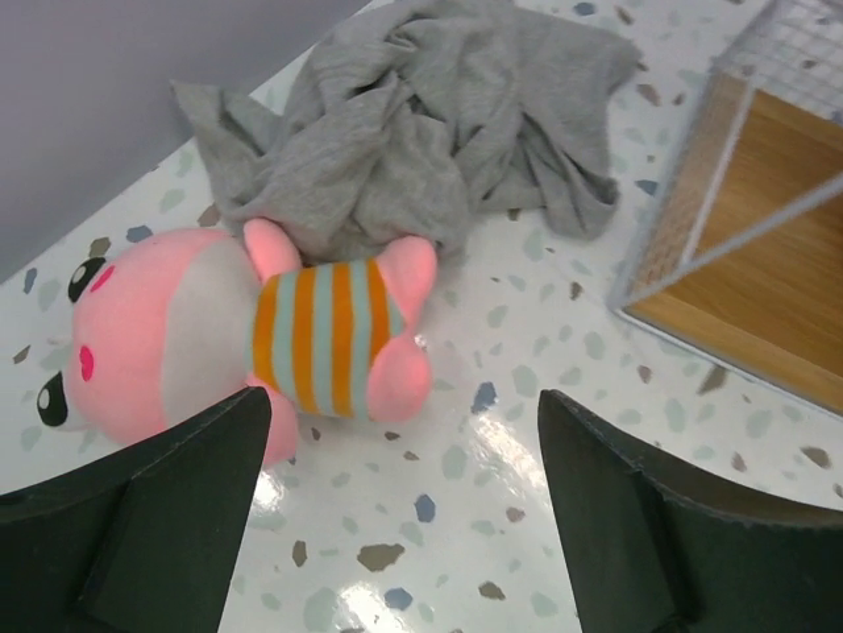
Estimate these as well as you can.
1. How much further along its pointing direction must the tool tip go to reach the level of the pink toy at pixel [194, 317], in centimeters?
~7.5 cm
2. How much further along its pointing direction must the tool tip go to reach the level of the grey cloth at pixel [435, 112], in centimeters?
~19.1 cm
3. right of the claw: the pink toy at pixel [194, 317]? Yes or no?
no
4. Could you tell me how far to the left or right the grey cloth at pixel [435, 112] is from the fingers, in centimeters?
1.3 cm right
